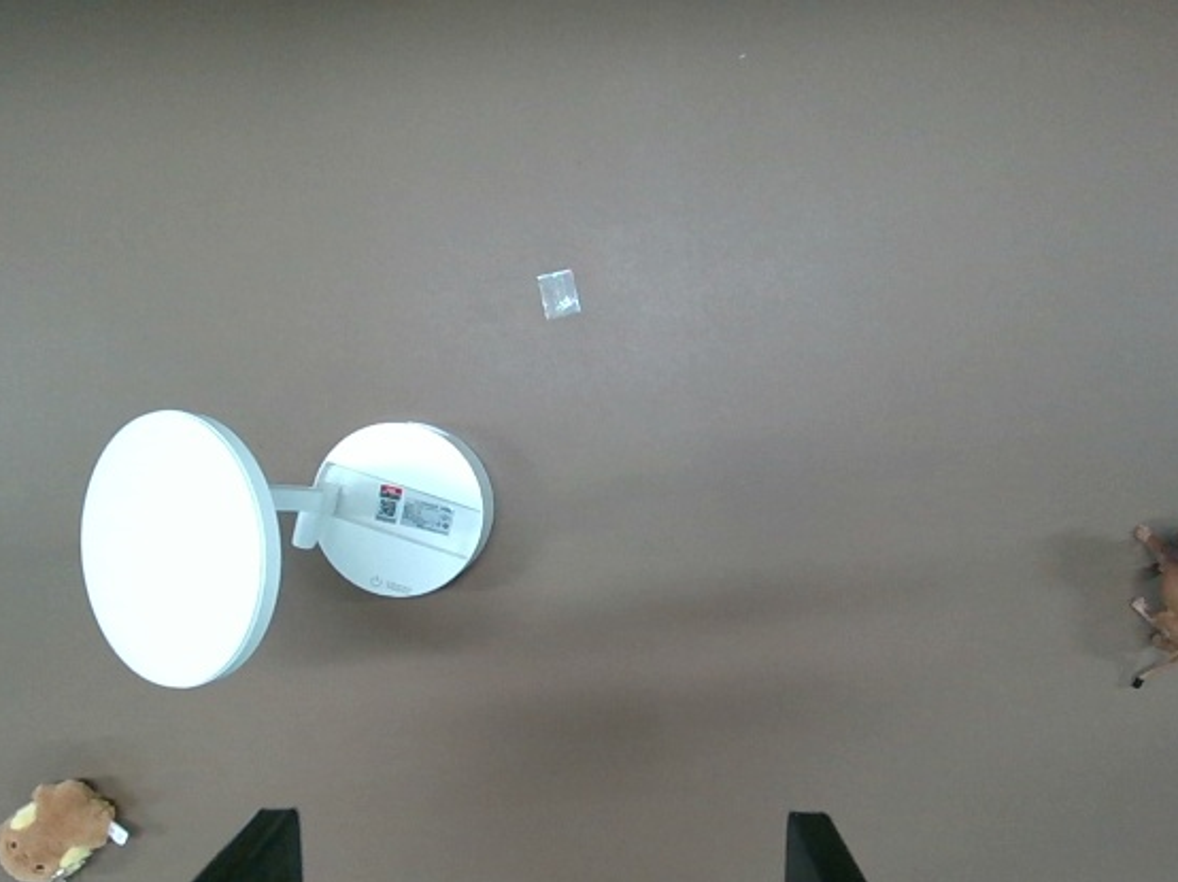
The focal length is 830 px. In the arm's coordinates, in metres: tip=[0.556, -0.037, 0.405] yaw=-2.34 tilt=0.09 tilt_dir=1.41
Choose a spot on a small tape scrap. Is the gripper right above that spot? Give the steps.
Small tape scrap: at (560, 298)
Where the gripper would land: (625, 527)
Error right in the picture ≈ -0.041 m
Error up in the picture ≈ 0.156 m
Picture right, in the arm's axes = (cos(yaw), sin(yaw)) = (cos(-2.34), sin(-2.34)) = (-0.696, -0.718)
Picture up, in the arm's axes = (-sin(yaw), cos(yaw)) = (0.718, -0.696)
Move = error right × picture right + error up × picture up = -0.041 × (-0.696, -0.718) + 0.156 × (0.718, -0.696) = (0.141, -0.079) m
Goal = tip + move = (0.556, -0.037) + (0.141, -0.079) = (0.697, -0.116) m
Distance to move = √(0.141² + (-0.079)²) = 0.162 m
Lined up (within 0.02 m)? 0.162 ≥ 0.02, so no
